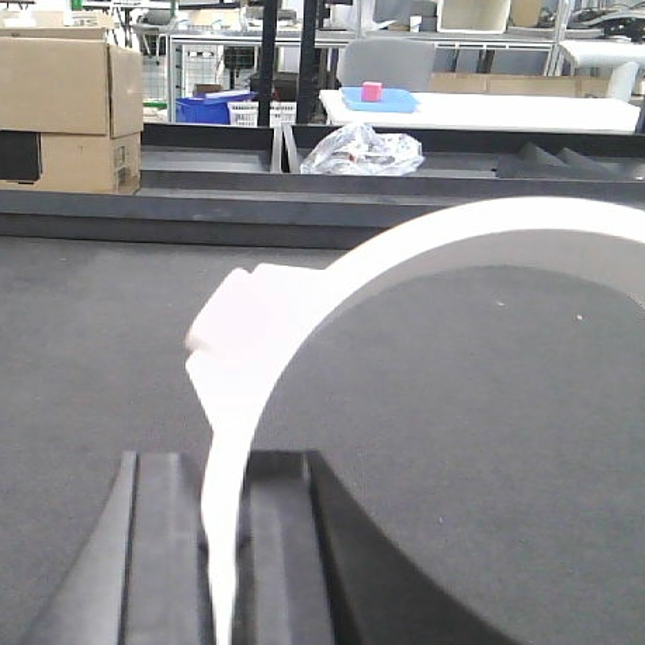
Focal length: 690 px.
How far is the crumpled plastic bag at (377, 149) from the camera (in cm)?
160.6
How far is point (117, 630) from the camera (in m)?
0.075
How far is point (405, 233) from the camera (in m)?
0.127
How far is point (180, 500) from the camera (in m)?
0.095
